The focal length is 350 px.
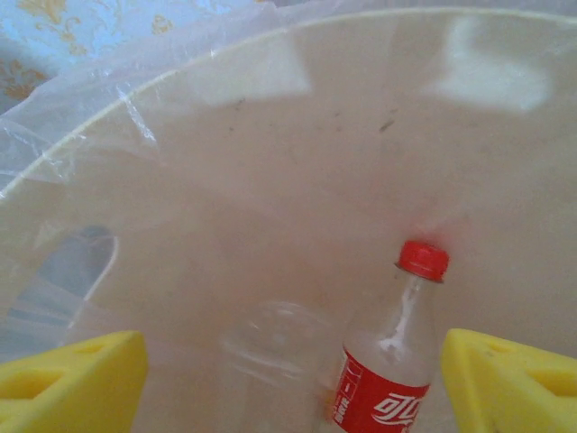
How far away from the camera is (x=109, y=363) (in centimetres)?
7.6

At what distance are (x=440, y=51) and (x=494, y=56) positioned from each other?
0.02 meters

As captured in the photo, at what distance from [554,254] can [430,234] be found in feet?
0.20

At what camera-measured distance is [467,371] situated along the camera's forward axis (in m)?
0.08

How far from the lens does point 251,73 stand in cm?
13.1

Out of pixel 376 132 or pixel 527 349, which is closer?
pixel 527 349

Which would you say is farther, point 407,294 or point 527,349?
point 407,294

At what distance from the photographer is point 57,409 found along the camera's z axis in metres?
0.06

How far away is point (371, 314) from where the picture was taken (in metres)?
0.25

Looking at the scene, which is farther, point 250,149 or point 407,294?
point 407,294

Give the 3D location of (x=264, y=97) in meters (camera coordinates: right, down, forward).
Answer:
(-0.011, -0.046, 0.139)

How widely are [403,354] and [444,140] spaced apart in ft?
0.46

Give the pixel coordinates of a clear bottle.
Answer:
(270, 356)

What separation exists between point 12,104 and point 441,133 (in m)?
0.35

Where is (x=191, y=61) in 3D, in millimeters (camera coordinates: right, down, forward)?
(-36, -54, 124)

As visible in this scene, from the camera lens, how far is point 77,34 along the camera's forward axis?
251 millimetres

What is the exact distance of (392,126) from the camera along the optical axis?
0.509 ft

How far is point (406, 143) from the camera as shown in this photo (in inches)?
6.37

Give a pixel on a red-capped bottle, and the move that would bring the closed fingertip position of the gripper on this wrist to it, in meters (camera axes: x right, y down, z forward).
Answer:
(392, 370), offset (0.062, 0.063, 0.126)
